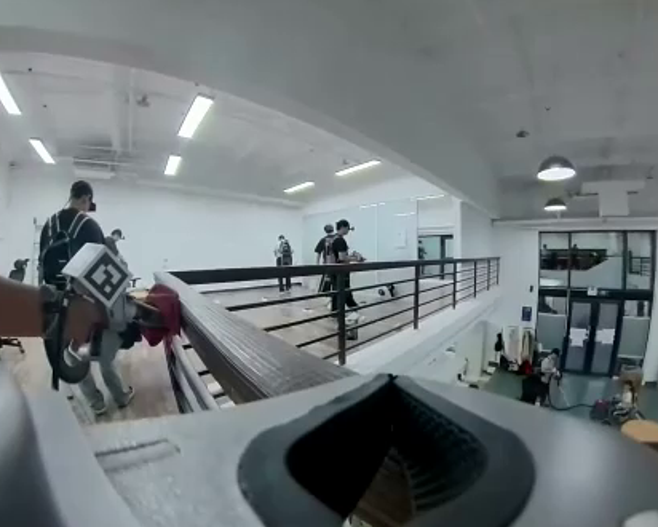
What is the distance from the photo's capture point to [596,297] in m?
3.970

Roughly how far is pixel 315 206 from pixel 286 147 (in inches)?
92.49

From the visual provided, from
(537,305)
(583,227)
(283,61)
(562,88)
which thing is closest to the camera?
(283,61)

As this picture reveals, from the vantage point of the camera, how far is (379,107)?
2023mm

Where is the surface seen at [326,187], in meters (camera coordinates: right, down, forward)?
(-0.121, -2.273, 7.151)

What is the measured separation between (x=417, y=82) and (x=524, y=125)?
8.010 ft

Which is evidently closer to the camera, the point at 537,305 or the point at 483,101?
the point at 483,101

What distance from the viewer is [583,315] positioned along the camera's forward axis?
4.234 meters

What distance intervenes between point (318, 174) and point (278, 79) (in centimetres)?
573.4

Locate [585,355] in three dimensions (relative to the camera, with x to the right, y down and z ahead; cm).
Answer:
(703.8, 277.6, 412.4)

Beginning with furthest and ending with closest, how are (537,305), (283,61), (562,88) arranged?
(537,305) > (562,88) > (283,61)

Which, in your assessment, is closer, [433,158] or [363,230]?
[433,158]

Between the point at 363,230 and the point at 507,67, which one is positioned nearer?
the point at 507,67

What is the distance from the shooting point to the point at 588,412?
9.188 feet

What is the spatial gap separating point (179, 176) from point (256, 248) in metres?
2.831

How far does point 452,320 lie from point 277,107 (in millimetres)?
3203

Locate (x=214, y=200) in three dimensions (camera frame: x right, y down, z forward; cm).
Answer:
(-316.0, -167.7, 650.4)

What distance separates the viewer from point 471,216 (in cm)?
452.6

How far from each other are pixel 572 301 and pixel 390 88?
7.196m

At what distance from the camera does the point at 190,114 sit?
2.638m

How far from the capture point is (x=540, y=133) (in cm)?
299.9

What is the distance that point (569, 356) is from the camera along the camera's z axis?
448.4 cm

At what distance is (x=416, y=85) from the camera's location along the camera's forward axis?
2.388m
